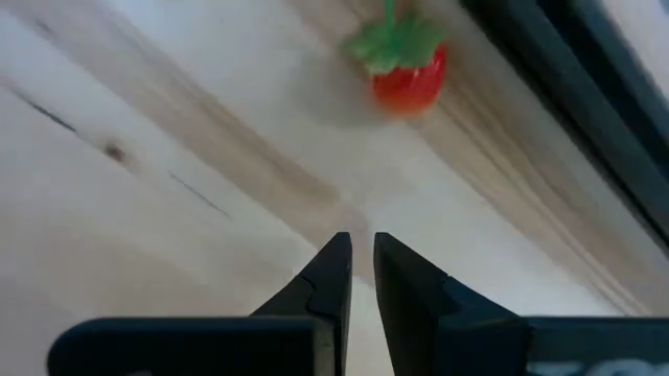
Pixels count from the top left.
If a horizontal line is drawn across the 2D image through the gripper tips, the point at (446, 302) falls below it.
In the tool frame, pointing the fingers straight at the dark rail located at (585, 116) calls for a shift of 7.5 cm to the right and 4.0 cm up.
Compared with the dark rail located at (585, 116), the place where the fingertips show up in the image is lower.
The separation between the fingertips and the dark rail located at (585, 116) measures 8.7 cm.
